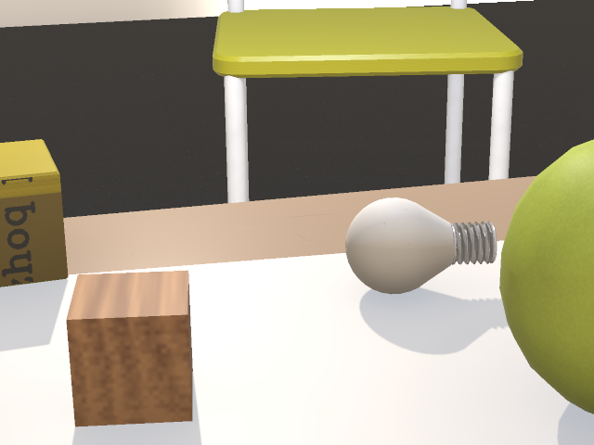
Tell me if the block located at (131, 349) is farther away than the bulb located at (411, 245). Nope.
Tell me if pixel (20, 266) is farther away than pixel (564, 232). Yep.
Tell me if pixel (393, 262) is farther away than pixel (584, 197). Yep.
